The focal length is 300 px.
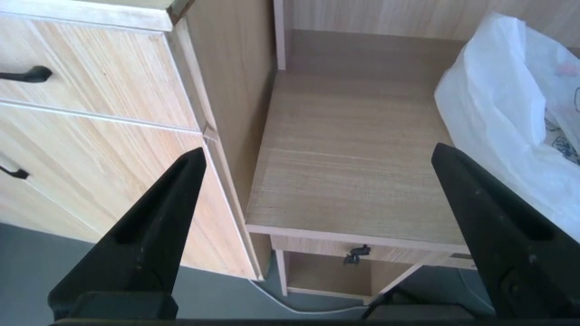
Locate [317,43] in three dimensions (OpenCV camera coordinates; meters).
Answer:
(0.065, -0.264, 0.636)

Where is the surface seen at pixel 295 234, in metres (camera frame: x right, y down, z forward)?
(0.012, 0.092, 0.418)

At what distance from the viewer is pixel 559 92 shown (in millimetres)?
484

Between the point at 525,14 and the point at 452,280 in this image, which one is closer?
the point at 525,14

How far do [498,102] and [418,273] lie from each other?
829 mm

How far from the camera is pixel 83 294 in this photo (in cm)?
6.8

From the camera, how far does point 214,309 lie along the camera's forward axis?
99.9 cm

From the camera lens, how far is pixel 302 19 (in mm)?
642

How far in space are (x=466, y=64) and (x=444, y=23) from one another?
236mm

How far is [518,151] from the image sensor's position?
37.5 cm

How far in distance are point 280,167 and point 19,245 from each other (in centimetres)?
126.2

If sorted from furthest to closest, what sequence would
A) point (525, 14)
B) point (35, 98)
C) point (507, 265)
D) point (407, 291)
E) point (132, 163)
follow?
point (407, 291), point (525, 14), point (132, 163), point (35, 98), point (507, 265)

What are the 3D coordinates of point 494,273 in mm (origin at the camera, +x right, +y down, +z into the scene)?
(63, 32, 91)

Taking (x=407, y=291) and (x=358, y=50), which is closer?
(x=358, y=50)

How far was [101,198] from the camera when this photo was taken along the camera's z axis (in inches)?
23.88

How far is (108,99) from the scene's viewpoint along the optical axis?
33.8 cm

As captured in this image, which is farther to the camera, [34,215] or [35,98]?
[34,215]

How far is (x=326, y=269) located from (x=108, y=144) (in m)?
0.742

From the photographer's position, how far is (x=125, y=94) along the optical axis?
12.85 inches

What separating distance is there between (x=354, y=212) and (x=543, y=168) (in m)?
0.233

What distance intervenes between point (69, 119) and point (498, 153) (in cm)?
55.7

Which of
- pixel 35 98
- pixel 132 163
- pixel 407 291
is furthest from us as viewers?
pixel 407 291

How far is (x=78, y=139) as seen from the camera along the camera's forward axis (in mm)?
423
